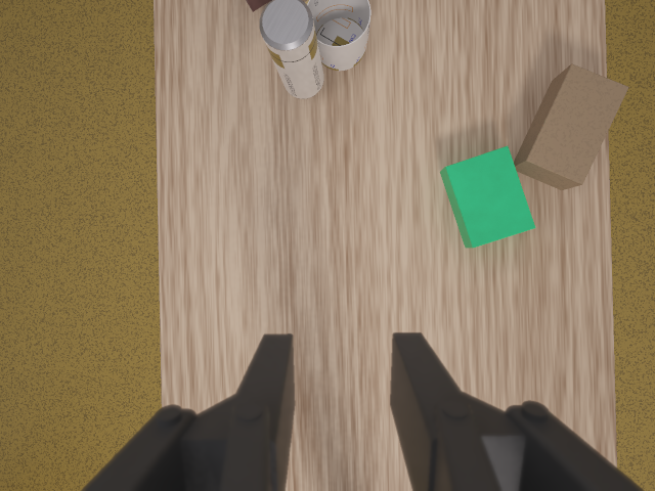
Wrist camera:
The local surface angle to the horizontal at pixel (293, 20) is 0 degrees.
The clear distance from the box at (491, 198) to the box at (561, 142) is 0.8 cm.
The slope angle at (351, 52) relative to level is 88 degrees.
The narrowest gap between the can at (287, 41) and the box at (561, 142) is 26.0 cm.
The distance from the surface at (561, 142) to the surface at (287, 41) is 31.9 cm.
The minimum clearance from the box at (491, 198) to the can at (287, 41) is 18.5 cm.
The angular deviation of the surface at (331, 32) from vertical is 90 degrees.
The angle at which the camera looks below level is 86 degrees.
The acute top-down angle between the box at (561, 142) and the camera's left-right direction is 65 degrees.
